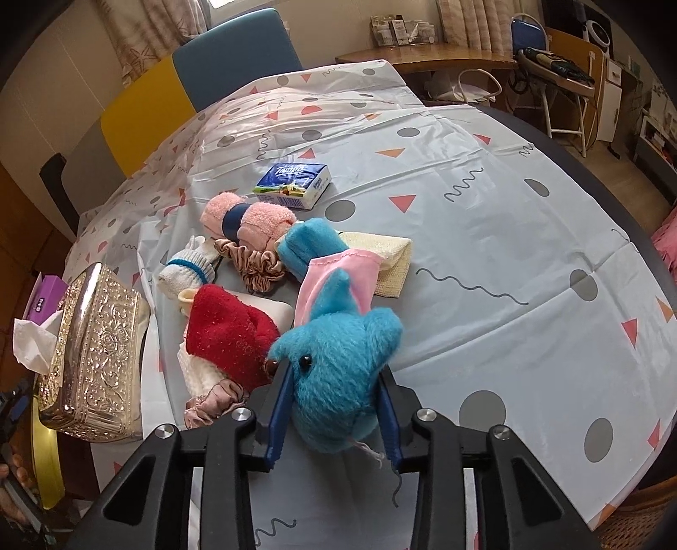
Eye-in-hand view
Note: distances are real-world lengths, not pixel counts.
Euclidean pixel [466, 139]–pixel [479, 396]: 298 millimeters
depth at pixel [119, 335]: 191 millimeters
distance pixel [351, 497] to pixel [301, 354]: 97 millimeters
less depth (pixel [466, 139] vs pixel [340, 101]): Pixel [466, 139]
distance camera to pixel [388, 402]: 86 millimeters
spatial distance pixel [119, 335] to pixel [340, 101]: 491 millimeters
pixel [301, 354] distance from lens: 114 millimeters
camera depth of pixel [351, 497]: 121 millimeters
